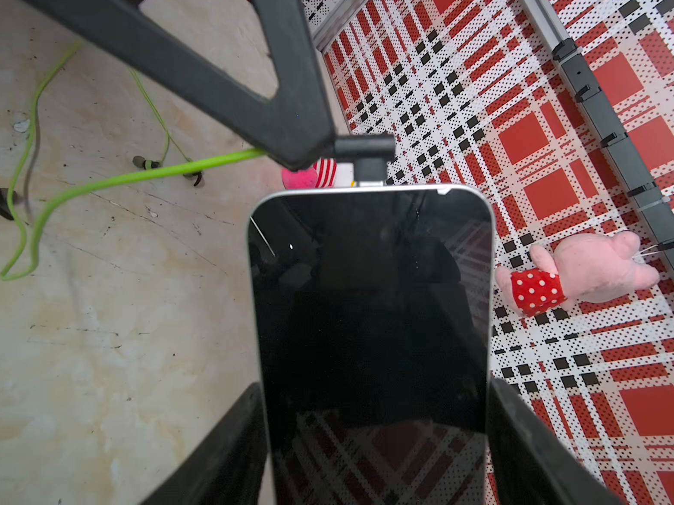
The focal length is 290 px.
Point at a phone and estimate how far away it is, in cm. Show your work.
Position in the image: (371, 310)
Opposite edges: (258, 345), (487, 345)
Size in the image = 487 - 258 = 229 px
True size ≈ 6.6 cm
Depth = focal length × true size / size in the image = 290 × 6.6 / 229 = 8.4 cm
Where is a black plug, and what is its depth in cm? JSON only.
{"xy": [367, 160], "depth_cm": 8.3}
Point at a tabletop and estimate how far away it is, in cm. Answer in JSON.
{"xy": [91, 323], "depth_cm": 25.2}
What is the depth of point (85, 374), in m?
0.238
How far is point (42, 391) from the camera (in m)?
0.218
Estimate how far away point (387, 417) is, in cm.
8.7
